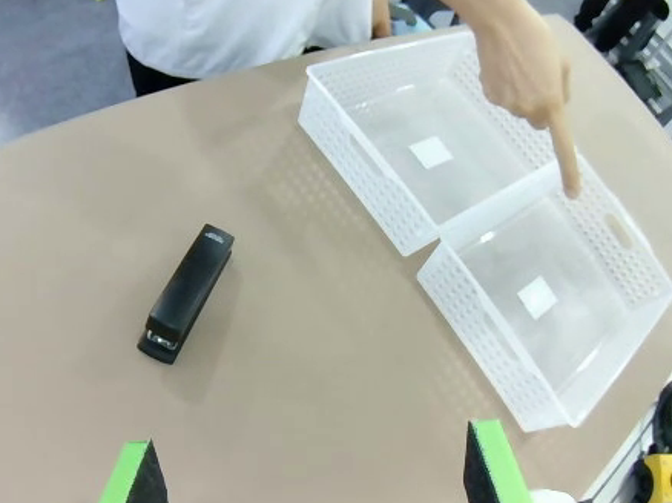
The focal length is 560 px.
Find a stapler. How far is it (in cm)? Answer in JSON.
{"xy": [189, 293], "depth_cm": 42.1}
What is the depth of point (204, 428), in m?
0.43
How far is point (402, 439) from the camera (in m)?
0.46
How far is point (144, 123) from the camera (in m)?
0.55
